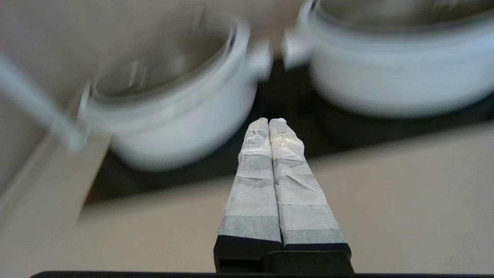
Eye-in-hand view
the pot at (x=170, y=100) z distance from camera (cm): 36
width of the pot at (x=170, y=100) in scene (cm): 30
